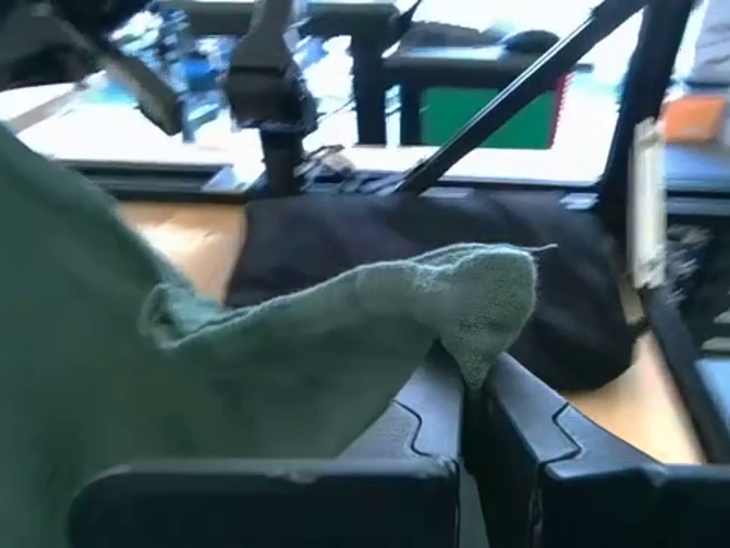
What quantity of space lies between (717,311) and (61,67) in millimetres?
648

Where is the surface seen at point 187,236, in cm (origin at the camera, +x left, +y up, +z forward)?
(18.0, 3.8, 52.1)

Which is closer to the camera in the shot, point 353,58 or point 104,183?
point 104,183

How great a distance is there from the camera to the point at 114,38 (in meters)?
0.304

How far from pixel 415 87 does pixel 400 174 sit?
42.2 cm

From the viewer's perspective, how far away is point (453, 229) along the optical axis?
1.456 feet

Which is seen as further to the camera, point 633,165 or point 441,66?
point 441,66

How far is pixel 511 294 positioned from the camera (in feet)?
0.307

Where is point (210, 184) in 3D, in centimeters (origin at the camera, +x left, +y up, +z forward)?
(17.4, 10.1, 57.6)

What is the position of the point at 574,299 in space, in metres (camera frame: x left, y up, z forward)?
(-0.156, -0.019, 0.354)

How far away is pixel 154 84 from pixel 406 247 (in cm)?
22.9

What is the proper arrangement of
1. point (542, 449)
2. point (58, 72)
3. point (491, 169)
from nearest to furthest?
1. point (542, 449)
2. point (58, 72)
3. point (491, 169)

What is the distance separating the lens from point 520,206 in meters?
0.444

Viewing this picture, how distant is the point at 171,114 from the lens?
31.8 cm

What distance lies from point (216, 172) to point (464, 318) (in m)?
0.556

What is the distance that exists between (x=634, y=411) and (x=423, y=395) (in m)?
0.303

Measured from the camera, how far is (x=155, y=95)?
0.309m

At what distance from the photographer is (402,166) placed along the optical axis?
23.92 inches

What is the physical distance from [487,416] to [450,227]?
379 mm

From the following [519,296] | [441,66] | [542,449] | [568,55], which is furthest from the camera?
[441,66]

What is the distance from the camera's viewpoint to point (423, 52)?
2.917 feet

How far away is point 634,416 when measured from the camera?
312 millimetres

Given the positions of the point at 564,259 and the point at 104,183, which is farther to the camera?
the point at 104,183
